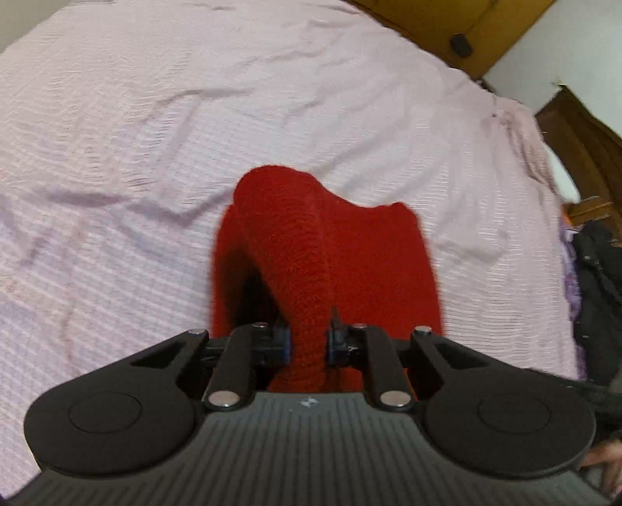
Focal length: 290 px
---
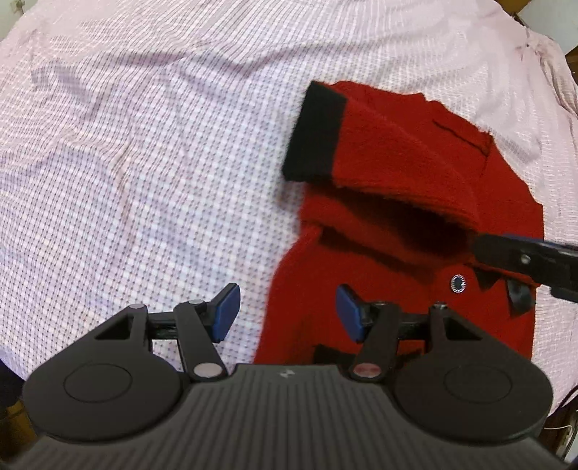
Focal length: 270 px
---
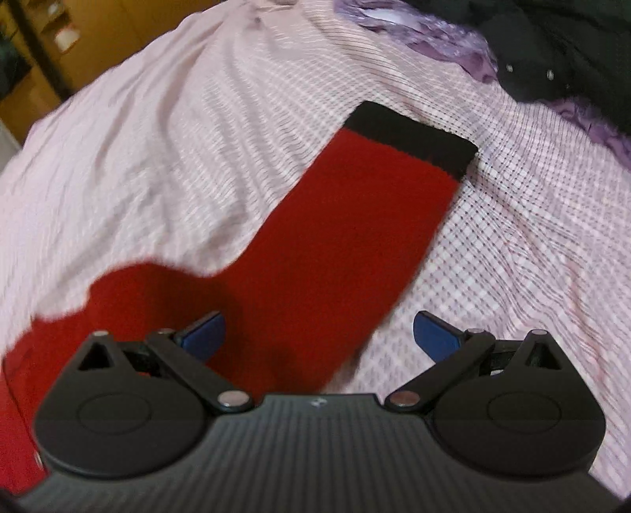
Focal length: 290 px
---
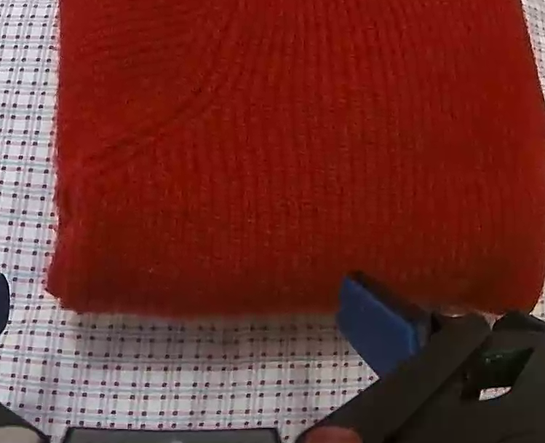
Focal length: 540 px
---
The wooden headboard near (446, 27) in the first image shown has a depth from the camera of 1.65 m.
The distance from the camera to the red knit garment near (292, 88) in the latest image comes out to 0.20 m.
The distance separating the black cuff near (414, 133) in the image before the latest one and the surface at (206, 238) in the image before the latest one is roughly 0.19 m.
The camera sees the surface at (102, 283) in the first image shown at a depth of 0.21 m.
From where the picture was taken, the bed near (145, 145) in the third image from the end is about 0.22 m away.
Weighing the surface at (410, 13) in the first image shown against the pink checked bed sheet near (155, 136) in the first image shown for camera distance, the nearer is the pink checked bed sheet near (155, 136) in the first image shown.
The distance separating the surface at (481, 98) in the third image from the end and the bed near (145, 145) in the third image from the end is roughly 0.51 m.
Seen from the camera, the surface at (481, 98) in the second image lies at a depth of 0.34 m.
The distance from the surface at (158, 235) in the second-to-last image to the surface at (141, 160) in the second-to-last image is 0.12 m.
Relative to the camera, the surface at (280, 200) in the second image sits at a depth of 0.25 m.
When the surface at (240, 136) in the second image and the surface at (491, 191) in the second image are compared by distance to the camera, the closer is the surface at (240, 136) in the second image.
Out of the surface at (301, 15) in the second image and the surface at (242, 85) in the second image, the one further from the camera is the surface at (301, 15) in the second image.
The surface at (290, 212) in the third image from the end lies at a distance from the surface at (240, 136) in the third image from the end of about 0.09 m.
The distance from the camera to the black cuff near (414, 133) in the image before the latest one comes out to 0.22 m.
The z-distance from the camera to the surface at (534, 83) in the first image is 1.44 m.
